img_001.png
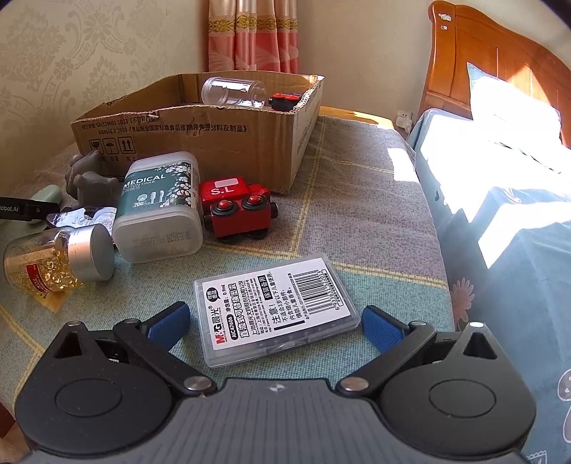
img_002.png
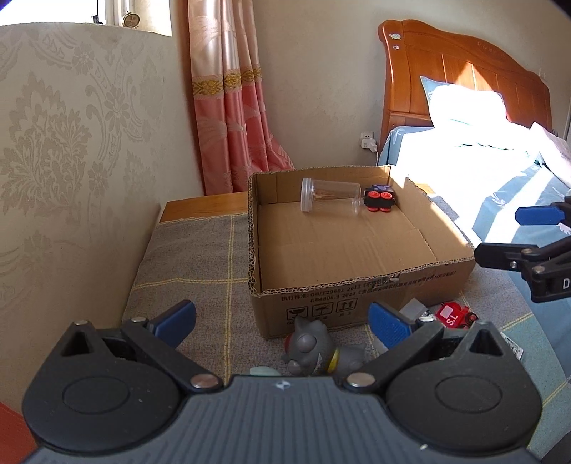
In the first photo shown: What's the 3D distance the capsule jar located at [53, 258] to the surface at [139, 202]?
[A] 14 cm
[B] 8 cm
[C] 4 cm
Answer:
[B] 8 cm
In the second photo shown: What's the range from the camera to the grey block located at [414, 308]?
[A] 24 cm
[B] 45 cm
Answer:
[A] 24 cm
